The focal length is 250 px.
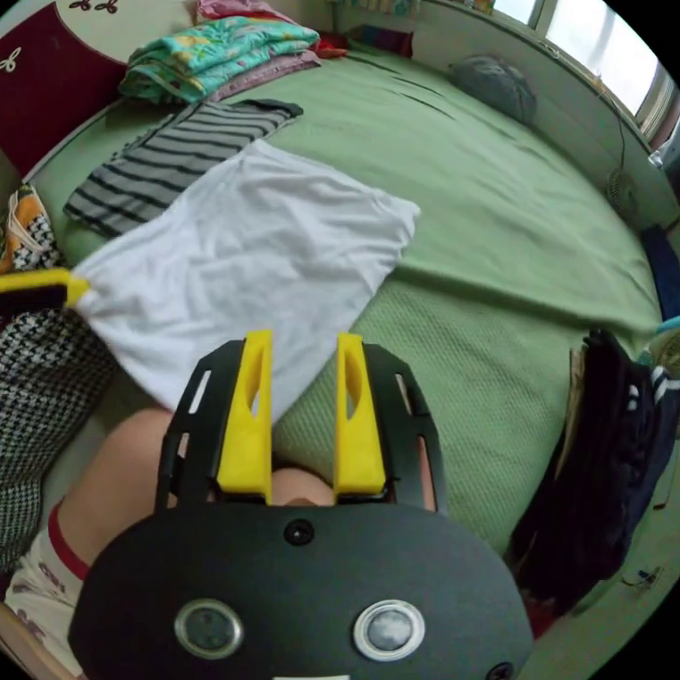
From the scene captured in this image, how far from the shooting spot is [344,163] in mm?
347

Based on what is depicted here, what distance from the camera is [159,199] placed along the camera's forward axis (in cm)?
28.6

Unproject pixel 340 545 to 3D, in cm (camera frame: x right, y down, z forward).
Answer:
(0.1, 4.3, 4.3)

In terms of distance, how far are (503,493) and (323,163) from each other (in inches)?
20.41

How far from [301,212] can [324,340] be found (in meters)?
0.176

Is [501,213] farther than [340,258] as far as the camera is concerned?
Yes

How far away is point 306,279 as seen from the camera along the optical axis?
11.12 inches

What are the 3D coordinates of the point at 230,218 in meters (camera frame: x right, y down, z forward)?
(-0.141, -0.162, 0.288)

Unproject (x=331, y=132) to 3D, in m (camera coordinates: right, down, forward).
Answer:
(-0.005, -0.393, 0.384)

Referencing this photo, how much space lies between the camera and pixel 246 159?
30.8 centimetres

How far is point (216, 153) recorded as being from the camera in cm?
30.8

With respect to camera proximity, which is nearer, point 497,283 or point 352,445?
point 352,445

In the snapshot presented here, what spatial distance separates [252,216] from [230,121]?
28.3 centimetres

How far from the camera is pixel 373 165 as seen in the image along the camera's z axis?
0.356 m

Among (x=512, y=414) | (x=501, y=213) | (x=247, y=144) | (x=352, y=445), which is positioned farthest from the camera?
(x=501, y=213)

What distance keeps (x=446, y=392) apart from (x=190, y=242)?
1.187ft

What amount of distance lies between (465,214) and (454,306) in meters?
0.183

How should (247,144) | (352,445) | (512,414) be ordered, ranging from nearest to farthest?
(352,445), (512,414), (247,144)

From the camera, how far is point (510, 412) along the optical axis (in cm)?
27.1

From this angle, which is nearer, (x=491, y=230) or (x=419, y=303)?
(x=419, y=303)

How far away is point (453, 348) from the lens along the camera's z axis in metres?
0.285

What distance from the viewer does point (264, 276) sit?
277 millimetres

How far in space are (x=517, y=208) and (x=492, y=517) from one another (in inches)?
20.69
